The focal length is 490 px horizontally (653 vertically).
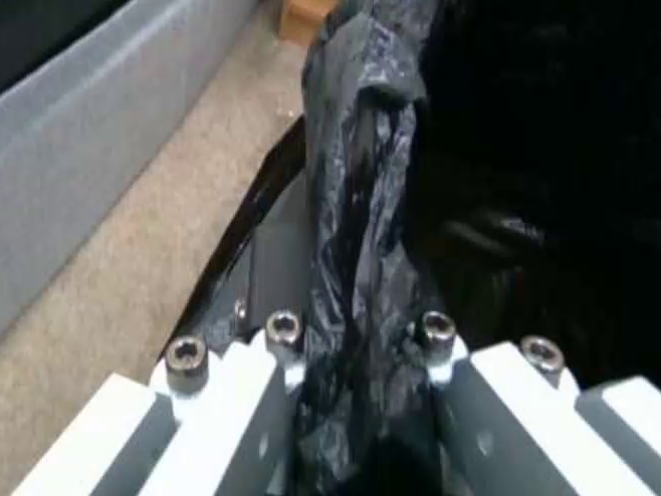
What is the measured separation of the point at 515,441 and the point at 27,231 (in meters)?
0.532

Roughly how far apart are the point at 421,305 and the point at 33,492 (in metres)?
0.074

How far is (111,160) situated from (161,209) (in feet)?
0.304

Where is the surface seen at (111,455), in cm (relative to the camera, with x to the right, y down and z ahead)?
(-3.3, 2.3, 7.1)

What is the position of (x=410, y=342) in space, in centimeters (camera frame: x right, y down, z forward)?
(1.6, 1.4, 10.2)

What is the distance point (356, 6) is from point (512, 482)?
0.090 m

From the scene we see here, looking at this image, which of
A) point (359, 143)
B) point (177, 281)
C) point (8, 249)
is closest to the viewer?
point (359, 143)

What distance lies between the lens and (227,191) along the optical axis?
72.0cm

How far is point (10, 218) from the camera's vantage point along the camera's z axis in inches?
17.90

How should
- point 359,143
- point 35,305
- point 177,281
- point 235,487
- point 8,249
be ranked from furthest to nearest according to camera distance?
point 177,281
point 35,305
point 8,249
point 359,143
point 235,487

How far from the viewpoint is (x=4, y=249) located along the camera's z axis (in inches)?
18.09

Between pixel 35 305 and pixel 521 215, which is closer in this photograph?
pixel 521 215

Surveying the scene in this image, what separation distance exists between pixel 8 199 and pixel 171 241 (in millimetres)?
221

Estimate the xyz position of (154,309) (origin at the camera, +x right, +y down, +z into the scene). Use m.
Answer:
(-0.211, 0.055, 0.577)

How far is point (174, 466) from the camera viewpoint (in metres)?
0.070

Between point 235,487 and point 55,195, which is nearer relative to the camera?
point 235,487

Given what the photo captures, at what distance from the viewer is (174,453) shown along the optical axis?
72mm

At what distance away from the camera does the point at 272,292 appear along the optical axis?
0.357 ft

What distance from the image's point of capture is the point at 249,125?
823 mm

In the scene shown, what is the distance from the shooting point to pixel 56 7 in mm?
467

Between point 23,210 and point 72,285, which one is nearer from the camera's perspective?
point 23,210

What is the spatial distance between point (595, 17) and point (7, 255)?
20.10 inches

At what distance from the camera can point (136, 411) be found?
7.9 centimetres
